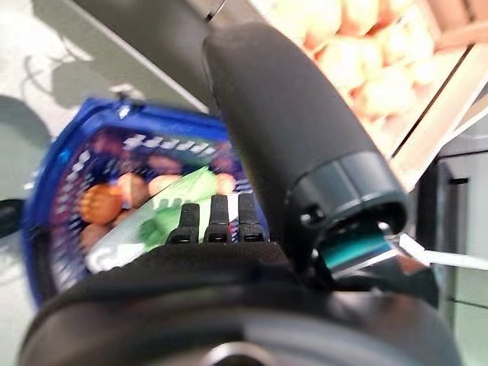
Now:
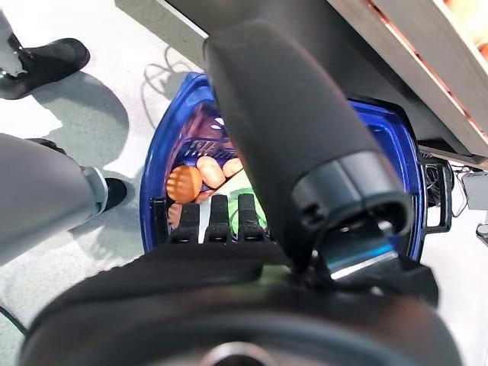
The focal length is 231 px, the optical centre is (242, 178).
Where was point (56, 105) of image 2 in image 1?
out of view
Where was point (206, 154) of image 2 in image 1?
[128, 172]
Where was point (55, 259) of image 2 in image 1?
out of view
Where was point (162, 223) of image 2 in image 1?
[49, 249]
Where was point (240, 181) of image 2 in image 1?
[159, 201]
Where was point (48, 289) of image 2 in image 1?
out of view
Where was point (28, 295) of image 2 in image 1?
out of view
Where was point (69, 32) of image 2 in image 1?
out of view
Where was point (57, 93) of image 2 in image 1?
out of view
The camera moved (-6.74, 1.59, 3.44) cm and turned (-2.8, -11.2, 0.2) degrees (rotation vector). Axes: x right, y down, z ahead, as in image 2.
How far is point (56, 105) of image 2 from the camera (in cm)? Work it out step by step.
Same point in image 1: out of view, so can't triangulate
Depth by eye ≈ 48.7 cm
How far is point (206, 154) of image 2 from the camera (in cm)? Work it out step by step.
Same point in image 1: (128, 172)
Lens distortion: small
With the camera's turn undone = (128, 172) rotated by (2.8, 11.2, -0.2) degrees = (180, 162)
Disparity in x = 180 - 206 = -26 px
Pixels from centre = 180 - 242 = -62 px
Depth = (focal length * move right - pixels from centre * move ahead) / disparity = (231 * (-6.74) - (-62) * 3.44) / (-26) = (-1556.94 - (-213.28)) / (-26) = -1343.66 / (-26) = 51.7 cm
